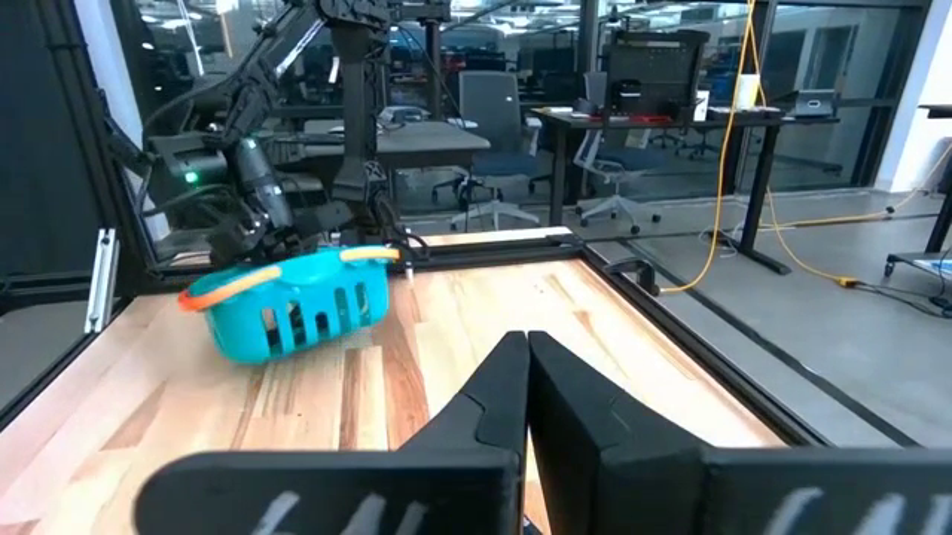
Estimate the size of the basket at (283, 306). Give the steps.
Physical size: about 19.4 cm
Opposite edges: (209, 323), (387, 286)
Apparent size = sqrt((387 - 209)^2 + (323 - 286)^2) = 182 px
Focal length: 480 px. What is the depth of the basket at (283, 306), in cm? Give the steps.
Depth = focal length * physical size / apparent size = 480 * 19.4 / 182 = 51.2 cm
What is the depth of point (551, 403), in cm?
8.0
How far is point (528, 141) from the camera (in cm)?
357.6
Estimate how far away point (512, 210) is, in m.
3.49
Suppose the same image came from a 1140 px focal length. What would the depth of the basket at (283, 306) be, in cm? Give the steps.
Depth = focal length * physical size / apparent size = 1140 * 19.4 / 182 = 121.5 cm
